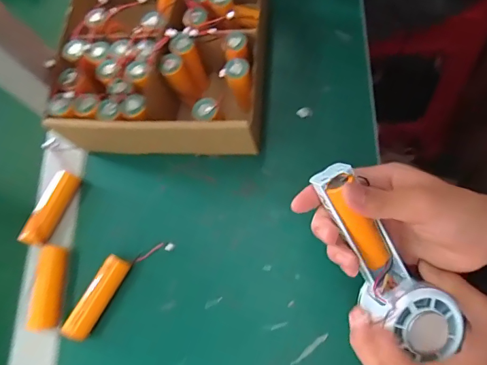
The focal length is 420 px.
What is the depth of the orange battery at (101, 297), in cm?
37.2
